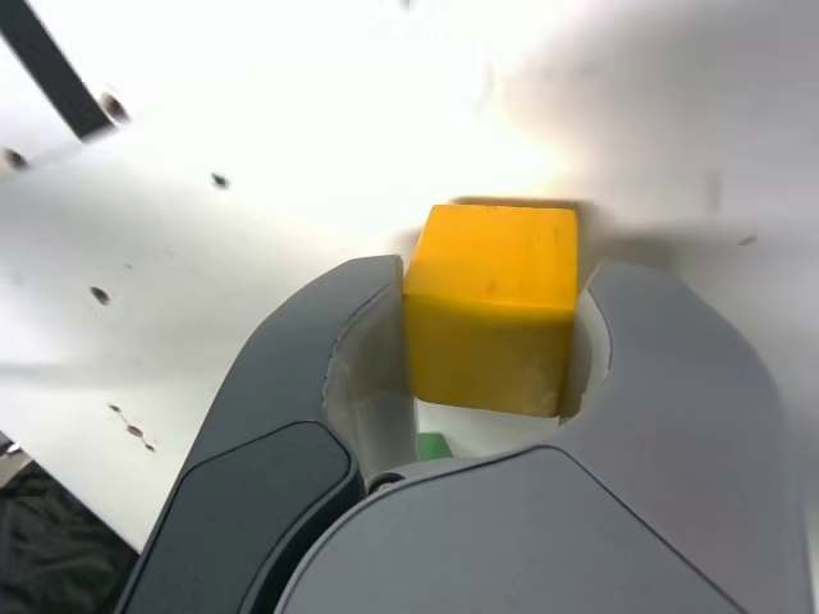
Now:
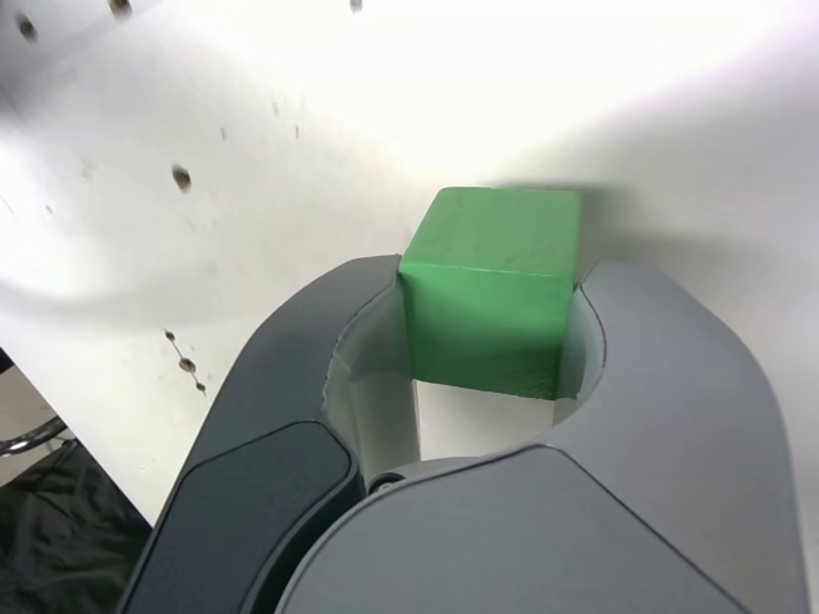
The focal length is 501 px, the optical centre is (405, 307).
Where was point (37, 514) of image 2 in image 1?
[15, 517]
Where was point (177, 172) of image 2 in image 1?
[95, 291]
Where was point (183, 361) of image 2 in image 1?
[130, 427]
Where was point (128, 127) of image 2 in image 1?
[46, 249]
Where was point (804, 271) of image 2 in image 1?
hidden
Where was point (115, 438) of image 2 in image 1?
[75, 477]
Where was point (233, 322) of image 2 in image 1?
[168, 403]
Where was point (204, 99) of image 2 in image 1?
[113, 235]
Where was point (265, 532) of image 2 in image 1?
on the gripper
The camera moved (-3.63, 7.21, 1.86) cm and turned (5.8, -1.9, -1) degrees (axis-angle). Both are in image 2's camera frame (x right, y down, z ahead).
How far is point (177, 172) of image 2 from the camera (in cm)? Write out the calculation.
Match in image 1: (95, 291)
Lens distortion: small
With the camera's turn undone = (95, 291) rotated by (-5.8, 1.9, 1) degrees = (117, 336)
Shift in y = 336 - 172 = 164 px
Pixels from centre = 336 - 307 = 29 px
Depth = (focal length × move down - pixels from centre × move ahead) / shift = (501 × 7.21 - 29 × 1.86) / 164 = (3612.21 - 53.94) / 164 = 3558.27 / 164 = 21.7 cm
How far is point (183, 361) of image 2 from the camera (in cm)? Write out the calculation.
Match in image 1: (130, 427)
Lens distortion: small
With the camera's turn undone = (130, 427) rotated by (-5.8, 1.9, 1) degrees = (141, 475)
Shift in y = 475 - 361 = 114 px
Pixels from centre = 475 - 307 = 168 px
Depth = (focal length × move down - pixels from centre × move ahead) / shift = (501 × 7.21 - 168 × 1.86) / 114 = (3612.21 - 312.48) / 114 = 3299.73 / 114 = 28.9 cm
